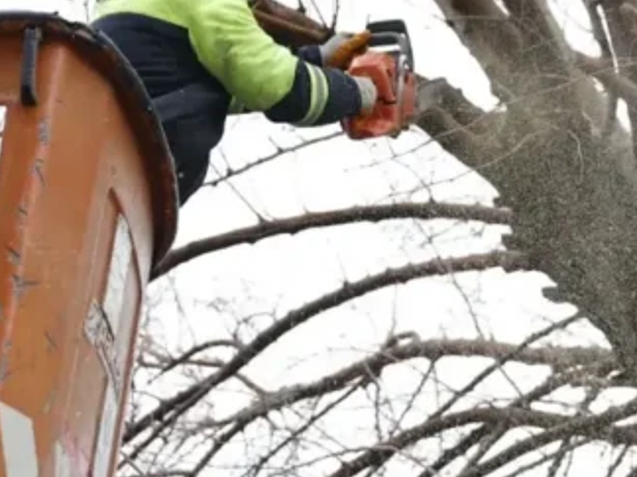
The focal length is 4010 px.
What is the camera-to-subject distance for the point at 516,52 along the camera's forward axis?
10.8 meters

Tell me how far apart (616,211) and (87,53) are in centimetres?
360

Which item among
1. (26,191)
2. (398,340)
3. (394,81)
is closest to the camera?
(26,191)

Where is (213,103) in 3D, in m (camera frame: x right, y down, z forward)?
(-0.24, -0.30, 9.00)

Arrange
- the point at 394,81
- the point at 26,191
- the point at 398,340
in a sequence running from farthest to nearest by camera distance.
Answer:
the point at 398,340, the point at 394,81, the point at 26,191

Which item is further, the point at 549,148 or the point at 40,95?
the point at 549,148

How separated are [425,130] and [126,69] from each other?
4045 millimetres

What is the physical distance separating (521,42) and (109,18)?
2038mm

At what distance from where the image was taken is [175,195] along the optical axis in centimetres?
761

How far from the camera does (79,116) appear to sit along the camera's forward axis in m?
6.77

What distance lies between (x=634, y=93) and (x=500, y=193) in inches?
34.5

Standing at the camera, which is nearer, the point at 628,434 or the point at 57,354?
the point at 57,354

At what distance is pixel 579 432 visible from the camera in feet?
36.1

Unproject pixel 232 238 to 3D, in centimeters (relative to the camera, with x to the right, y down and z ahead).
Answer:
(-25, 0, 1184)

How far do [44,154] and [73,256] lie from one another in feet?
0.59

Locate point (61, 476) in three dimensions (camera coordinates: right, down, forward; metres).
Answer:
(-0.42, 0.39, 6.62)

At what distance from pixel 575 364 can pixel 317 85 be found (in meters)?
2.57

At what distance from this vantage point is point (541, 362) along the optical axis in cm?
1165

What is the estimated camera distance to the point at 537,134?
10309 mm

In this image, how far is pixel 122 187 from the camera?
709cm

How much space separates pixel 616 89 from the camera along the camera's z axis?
10.1 meters

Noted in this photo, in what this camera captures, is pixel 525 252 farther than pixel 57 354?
Yes

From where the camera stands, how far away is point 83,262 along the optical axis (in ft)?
21.9
